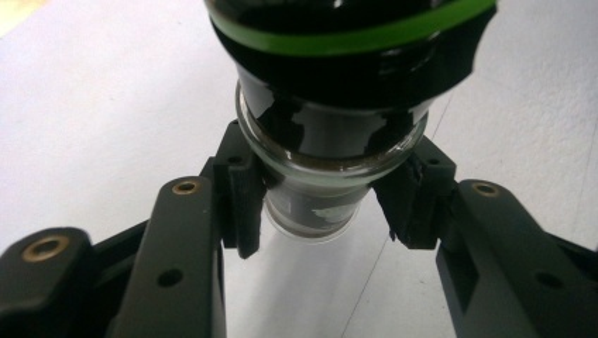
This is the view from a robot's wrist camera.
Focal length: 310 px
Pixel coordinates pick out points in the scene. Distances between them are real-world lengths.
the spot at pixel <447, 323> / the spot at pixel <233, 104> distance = 176 millimetres
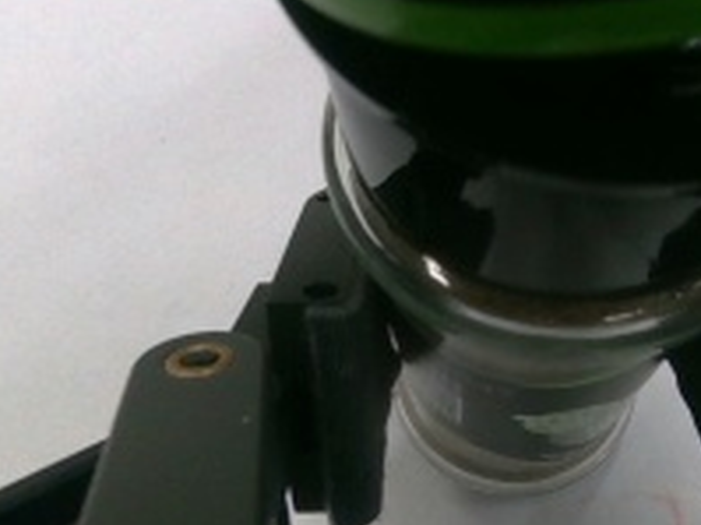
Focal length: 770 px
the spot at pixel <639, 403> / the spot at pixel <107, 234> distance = 106 millimetres
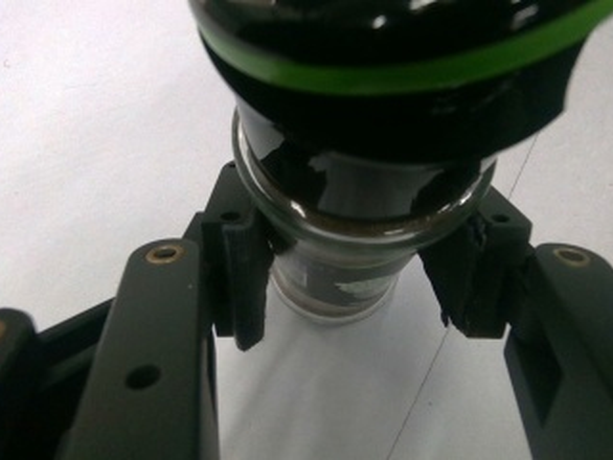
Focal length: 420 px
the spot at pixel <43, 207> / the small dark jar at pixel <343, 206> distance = 135 millimetres
